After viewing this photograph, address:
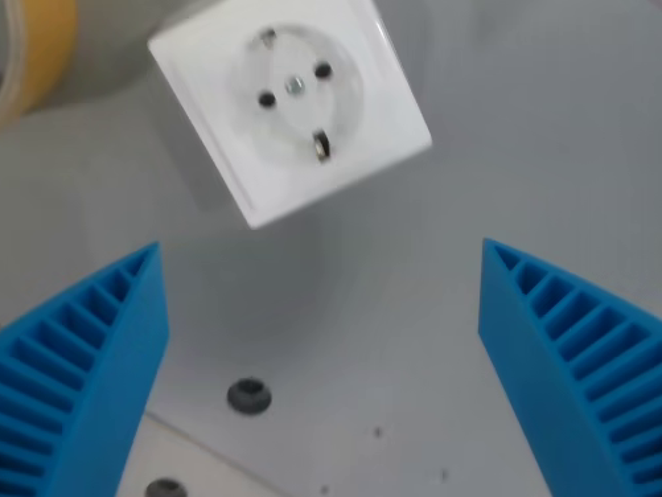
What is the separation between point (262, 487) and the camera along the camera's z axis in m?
0.340

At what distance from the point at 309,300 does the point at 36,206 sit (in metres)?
0.106

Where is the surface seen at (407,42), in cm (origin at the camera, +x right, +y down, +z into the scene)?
(2.5, -6.8, 26.8)

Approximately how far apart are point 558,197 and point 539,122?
0.029 meters

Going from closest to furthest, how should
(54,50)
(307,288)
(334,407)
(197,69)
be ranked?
(197,69), (54,50), (307,288), (334,407)

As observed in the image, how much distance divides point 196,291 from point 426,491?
0.132 meters

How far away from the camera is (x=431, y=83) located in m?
0.273

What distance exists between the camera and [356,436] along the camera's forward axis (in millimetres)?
330

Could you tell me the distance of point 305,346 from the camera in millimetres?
313

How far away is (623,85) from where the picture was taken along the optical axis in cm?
27.5

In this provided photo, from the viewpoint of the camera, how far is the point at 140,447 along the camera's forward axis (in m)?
0.331

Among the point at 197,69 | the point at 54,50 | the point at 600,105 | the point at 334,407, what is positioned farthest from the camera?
the point at 334,407

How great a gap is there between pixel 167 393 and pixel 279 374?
46 mm

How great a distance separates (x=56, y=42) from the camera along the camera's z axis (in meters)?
0.245

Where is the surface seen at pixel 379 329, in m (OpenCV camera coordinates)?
(0.019, 0.032, 0.311)

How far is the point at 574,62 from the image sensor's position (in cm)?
27.2

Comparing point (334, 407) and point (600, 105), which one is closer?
point (600, 105)

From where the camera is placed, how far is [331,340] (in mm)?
312

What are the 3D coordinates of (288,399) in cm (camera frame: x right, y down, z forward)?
(-1.7, 6.1, 32.3)

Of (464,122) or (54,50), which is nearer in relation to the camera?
(54,50)

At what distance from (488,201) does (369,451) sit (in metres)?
0.118

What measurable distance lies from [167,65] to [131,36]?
1.99 inches
